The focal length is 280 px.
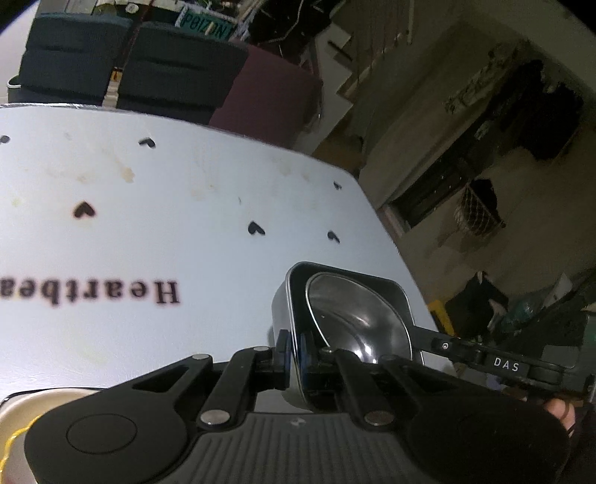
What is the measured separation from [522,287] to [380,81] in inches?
80.78

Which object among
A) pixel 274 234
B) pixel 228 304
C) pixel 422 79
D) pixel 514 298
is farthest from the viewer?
pixel 422 79

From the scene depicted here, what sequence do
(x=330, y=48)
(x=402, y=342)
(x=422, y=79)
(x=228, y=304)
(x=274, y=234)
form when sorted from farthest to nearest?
(x=422, y=79)
(x=330, y=48)
(x=274, y=234)
(x=228, y=304)
(x=402, y=342)

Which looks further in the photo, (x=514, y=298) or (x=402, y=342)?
(x=514, y=298)

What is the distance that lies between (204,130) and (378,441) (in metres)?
0.519

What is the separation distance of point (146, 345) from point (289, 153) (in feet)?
1.598

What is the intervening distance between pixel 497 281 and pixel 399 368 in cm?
225.2

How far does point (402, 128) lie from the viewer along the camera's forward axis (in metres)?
2.351

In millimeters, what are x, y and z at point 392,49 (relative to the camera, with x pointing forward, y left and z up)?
(1579, -752, 1770)

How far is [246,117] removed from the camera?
5.222 feet

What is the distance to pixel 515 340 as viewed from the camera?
4.723ft

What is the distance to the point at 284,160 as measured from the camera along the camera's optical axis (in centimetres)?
53.0

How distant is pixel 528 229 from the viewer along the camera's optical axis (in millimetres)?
1529

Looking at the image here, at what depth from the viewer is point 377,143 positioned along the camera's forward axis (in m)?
2.600

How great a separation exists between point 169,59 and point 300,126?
1.662 meters

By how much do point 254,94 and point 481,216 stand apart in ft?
5.170

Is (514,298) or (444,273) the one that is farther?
(444,273)

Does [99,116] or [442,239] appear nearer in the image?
[99,116]

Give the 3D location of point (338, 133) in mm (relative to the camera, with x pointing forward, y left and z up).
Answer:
(2579, -419, 1424)

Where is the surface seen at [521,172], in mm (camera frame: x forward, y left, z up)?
(1523, -1722, 774)

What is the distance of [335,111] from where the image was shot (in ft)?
6.627

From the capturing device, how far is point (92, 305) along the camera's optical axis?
198 mm

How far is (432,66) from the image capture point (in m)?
1.870
